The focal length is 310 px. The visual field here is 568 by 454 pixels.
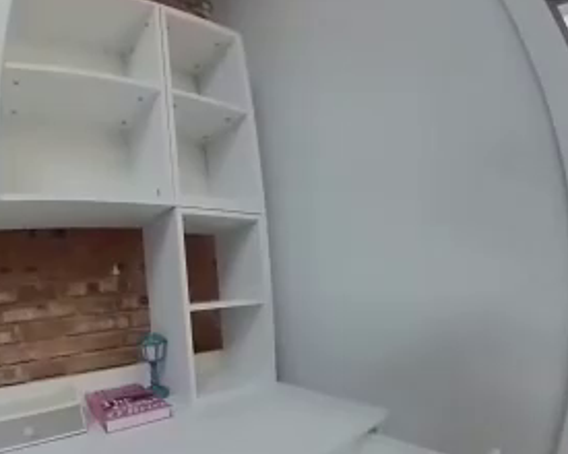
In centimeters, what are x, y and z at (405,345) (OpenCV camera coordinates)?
(33.7, 29.5, 80.3)

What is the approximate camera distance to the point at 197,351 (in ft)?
3.403

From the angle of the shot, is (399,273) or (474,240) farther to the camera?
(399,273)

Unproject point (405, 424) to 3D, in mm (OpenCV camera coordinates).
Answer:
(365, 503, 749)

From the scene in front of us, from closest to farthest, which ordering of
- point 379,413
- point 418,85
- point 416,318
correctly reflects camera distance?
point 379,413
point 416,318
point 418,85

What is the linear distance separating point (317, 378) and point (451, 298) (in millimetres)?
487

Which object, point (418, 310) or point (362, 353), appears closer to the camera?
point (418, 310)

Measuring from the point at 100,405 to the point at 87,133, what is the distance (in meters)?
0.810

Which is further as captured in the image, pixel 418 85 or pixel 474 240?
pixel 418 85

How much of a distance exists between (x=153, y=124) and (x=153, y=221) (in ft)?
0.889

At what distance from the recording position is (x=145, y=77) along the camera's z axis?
0.879 m

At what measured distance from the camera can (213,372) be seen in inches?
36.91

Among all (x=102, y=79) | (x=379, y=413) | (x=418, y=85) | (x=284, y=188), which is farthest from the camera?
(x=284, y=188)

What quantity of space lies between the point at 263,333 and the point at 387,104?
74.8 cm

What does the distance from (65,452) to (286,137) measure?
1152 mm

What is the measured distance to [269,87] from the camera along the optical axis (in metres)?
1.242

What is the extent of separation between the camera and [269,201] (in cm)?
120.0

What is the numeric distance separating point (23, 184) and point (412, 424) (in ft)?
4.114

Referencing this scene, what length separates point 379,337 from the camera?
85.5 centimetres

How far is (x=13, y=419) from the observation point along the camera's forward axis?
0.356m

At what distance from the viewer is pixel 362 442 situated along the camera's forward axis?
22.48 inches

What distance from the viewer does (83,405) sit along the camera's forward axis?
0.592m

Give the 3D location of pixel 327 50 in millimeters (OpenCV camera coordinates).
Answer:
(163, -591, 1075)
